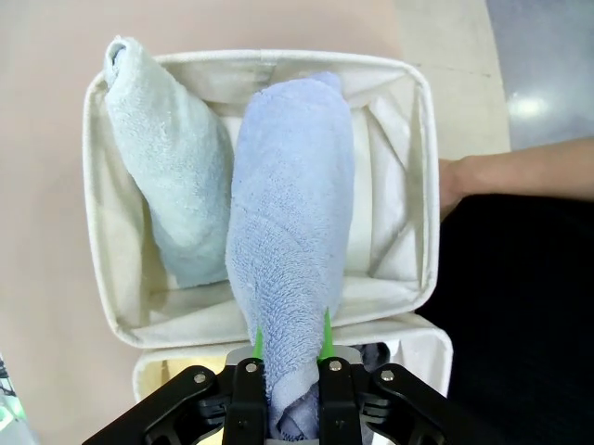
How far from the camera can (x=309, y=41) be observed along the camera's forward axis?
35.2 centimetres

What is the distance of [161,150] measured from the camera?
0.653ft

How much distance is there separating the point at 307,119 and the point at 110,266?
18.2cm

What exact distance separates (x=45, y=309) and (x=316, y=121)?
0.401 metres

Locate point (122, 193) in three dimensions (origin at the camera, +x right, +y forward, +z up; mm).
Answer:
(-143, 248, 30)

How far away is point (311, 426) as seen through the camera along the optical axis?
0.097 meters

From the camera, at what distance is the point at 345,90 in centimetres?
28.6

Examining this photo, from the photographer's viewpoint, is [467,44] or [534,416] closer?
[534,416]

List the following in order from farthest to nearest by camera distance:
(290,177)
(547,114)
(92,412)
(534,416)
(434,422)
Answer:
(547,114) > (92,412) > (534,416) > (290,177) > (434,422)

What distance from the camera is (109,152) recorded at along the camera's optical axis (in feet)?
0.758

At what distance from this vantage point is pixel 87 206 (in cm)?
21.2

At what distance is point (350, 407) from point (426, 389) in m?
0.027

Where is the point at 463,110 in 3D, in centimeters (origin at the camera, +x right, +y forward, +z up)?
(75.1, 133.8, 53.9)

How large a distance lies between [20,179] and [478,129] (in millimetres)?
1627

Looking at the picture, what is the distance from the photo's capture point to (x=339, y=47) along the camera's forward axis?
0.358 m

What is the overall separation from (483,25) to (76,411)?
6.730 ft

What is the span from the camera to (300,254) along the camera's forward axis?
0.476 ft

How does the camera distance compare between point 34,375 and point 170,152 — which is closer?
point 170,152

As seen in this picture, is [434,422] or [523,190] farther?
[523,190]

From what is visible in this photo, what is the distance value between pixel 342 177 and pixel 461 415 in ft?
0.426

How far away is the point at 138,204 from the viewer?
27.7cm

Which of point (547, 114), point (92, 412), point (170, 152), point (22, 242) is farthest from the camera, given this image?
point (547, 114)

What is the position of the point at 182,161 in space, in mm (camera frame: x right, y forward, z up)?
(-79, 218, 46)
